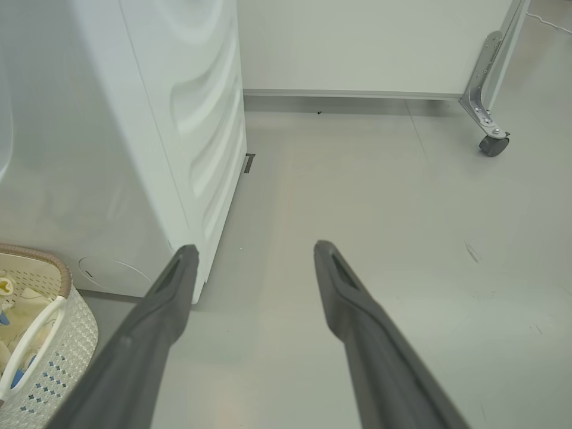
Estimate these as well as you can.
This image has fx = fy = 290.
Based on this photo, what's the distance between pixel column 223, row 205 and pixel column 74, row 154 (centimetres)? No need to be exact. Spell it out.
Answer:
thirty-one centimetres
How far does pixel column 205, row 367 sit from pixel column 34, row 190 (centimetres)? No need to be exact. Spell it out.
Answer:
thirty-one centimetres
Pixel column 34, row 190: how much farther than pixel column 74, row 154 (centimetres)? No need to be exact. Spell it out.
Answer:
four centimetres
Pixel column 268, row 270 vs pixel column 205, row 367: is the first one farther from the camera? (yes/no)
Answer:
yes
